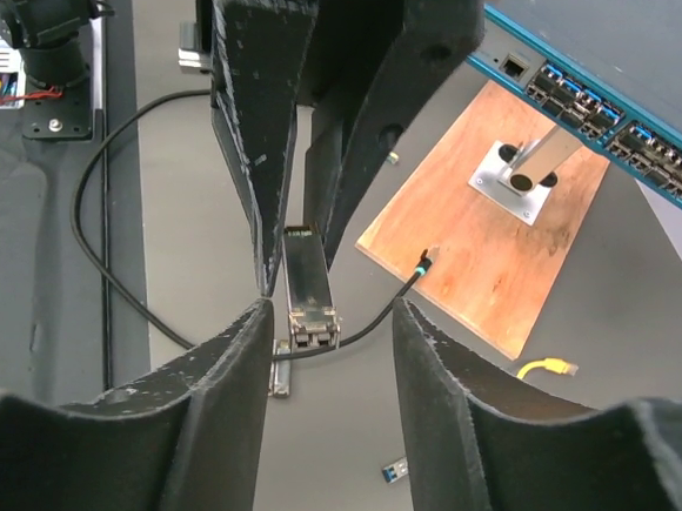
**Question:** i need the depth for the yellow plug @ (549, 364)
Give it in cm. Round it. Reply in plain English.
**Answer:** From the lens, the yellow plug @ (549, 364) is about 51 centimeters away.

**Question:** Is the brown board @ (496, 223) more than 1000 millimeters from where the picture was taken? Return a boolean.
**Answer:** false

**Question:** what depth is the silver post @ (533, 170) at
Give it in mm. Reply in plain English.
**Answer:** The silver post @ (533, 170) is at a depth of 531 millimeters.

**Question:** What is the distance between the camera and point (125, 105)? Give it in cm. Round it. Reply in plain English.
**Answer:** The distance from the camera to point (125, 105) is 56 centimeters.

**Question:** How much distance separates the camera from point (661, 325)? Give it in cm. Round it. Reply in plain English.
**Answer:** The range from the camera to point (661, 325) is 58 centimeters.

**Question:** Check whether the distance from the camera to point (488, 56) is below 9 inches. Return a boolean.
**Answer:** false

